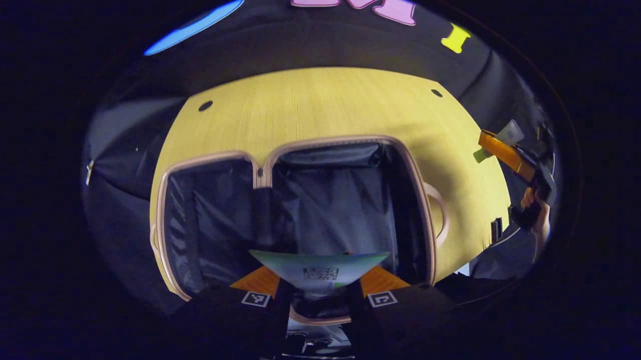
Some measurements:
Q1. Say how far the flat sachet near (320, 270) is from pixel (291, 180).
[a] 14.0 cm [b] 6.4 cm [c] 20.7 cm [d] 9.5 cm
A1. c

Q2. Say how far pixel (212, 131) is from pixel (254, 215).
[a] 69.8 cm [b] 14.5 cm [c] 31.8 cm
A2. c

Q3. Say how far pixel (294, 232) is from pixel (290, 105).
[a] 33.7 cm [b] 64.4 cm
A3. a

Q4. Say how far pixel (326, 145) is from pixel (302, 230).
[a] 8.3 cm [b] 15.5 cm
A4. b

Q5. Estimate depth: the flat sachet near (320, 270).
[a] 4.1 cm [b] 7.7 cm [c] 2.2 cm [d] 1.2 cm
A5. b

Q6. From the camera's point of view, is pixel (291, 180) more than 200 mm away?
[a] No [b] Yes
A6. b

